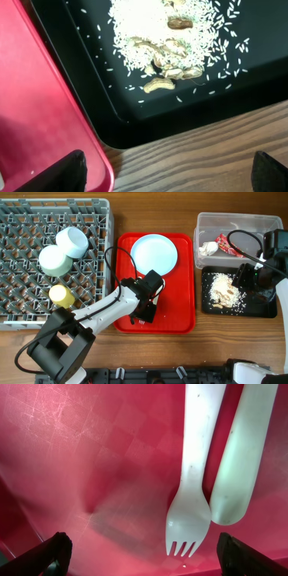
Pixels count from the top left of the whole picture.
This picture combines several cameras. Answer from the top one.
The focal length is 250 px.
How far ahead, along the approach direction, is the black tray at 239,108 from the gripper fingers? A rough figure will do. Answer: approx. 14 cm
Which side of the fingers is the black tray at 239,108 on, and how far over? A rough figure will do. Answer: right: 7 cm
